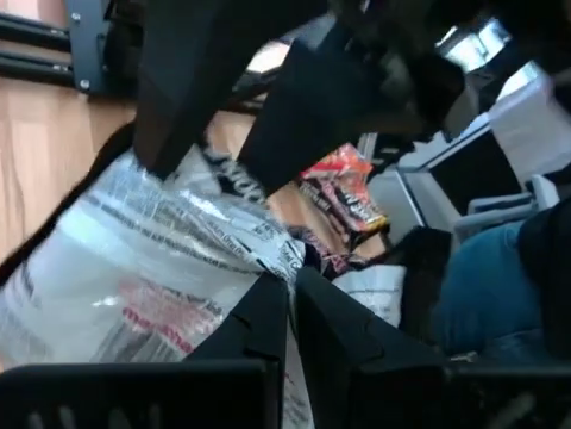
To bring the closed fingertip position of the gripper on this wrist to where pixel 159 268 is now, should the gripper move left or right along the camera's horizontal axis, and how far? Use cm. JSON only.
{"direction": "left", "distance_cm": 3.8}

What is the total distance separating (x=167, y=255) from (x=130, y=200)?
0.066ft

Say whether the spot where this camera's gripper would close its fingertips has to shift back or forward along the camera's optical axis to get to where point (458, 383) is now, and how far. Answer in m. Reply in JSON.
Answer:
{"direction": "back", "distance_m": 0.073}

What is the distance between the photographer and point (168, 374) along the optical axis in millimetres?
34

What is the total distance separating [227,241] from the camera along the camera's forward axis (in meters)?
0.103

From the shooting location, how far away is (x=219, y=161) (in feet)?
0.386

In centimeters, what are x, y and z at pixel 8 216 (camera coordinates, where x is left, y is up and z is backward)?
(25.0, -0.1, -32.6)

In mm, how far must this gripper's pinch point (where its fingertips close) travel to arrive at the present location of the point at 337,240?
442

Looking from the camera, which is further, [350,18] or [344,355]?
[350,18]

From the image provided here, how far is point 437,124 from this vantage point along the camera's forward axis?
0.163 m

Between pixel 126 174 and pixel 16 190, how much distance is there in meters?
0.308

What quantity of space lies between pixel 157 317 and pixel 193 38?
3.19 inches

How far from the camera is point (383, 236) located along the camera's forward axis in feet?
2.094

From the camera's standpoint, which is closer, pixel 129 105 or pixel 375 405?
pixel 375 405

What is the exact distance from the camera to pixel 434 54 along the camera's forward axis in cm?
15.5

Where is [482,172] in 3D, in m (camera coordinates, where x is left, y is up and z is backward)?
(-1.206, 0.260, -2.473)

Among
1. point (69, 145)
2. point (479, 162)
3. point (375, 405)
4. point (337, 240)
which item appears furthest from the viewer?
point (479, 162)

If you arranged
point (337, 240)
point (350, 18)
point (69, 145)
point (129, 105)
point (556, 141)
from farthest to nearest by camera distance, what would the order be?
point (556, 141) → point (337, 240) → point (129, 105) → point (69, 145) → point (350, 18)

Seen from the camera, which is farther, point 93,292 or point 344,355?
point 93,292

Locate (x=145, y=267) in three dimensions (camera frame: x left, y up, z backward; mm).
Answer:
(41, -16, -110)

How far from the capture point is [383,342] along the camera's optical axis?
6.6 centimetres

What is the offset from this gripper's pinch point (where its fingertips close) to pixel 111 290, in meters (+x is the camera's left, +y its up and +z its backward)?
(0.054, -0.003, -0.003)

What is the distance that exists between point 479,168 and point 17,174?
2599mm

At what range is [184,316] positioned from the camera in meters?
0.110

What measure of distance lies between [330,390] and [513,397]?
0.041 m

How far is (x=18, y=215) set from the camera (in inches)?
13.05

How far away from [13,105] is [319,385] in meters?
0.443
